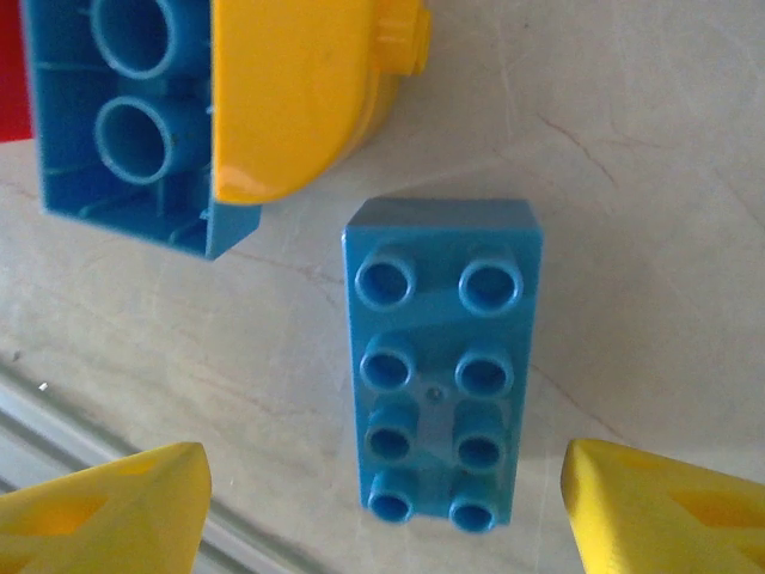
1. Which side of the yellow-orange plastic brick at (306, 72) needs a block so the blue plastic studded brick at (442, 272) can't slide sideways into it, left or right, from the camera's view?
right
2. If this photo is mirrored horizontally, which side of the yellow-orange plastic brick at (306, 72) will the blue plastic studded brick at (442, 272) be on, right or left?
left
